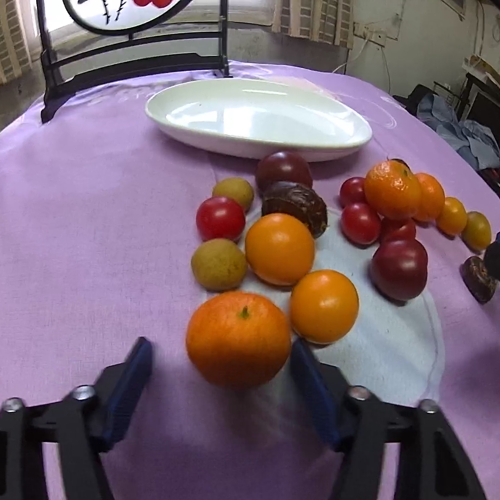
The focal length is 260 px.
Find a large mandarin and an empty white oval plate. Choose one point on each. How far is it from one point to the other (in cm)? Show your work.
Large mandarin: pixel (238, 339), depth ≈ 9.2 cm
Empty white oval plate: pixel (258, 114), depth ≈ 27.8 cm
Offset across the image ≈ 23.2 cm
Depth offset = 27.8 - 9.2 = 18.6 cm
Straight-line distance = sqrt(offset across the image^2 + depth offset^2) = sqrt(23.2^2 + 18.6^2) = 29.7 cm
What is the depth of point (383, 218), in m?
0.15
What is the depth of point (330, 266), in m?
0.15
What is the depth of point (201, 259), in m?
0.13
